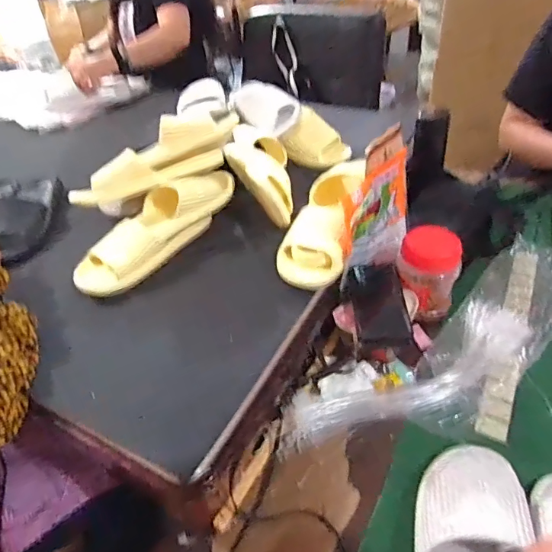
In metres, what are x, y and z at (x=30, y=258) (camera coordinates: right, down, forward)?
(-0.420, -0.029, 0.760)

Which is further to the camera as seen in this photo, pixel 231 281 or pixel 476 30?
pixel 476 30

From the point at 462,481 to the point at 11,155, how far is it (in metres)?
1.123

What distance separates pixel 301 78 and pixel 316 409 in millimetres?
1127

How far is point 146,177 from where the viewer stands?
0.750 m

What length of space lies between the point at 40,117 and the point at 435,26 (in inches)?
73.44

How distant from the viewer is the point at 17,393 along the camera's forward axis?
54.0cm

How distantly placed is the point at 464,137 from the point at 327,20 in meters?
1.205

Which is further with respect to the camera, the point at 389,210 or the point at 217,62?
the point at 217,62

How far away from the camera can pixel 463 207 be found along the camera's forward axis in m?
0.876

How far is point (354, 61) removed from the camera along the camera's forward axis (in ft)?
4.421

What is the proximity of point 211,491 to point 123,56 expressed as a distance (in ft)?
4.063

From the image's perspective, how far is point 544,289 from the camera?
746mm

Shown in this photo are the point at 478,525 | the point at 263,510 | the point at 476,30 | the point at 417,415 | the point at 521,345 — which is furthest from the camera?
the point at 476,30

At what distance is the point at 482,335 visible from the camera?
67.5cm

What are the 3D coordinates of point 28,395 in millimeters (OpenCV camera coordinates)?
(-311, 150, 557)

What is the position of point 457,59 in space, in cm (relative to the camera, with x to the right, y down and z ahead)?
(80.3, -96.2, 196.6)

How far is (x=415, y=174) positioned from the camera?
952 millimetres

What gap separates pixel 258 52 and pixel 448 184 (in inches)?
37.01

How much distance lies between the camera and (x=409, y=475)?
545mm

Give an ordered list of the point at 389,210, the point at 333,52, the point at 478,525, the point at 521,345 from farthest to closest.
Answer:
the point at 333,52 > the point at 389,210 > the point at 521,345 > the point at 478,525

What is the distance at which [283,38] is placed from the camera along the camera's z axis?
4.623ft

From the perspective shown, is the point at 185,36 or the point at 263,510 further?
the point at 185,36
